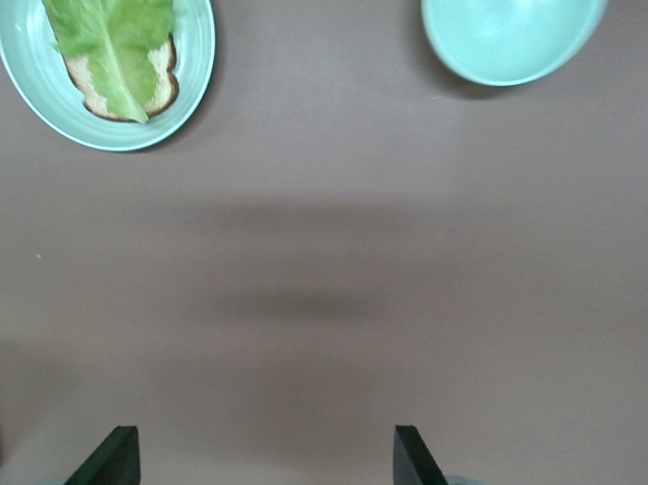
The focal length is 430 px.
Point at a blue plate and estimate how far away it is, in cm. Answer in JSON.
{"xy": [495, 41], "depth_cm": 37.8}
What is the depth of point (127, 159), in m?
0.438
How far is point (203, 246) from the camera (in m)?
0.460
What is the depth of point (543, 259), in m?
0.441
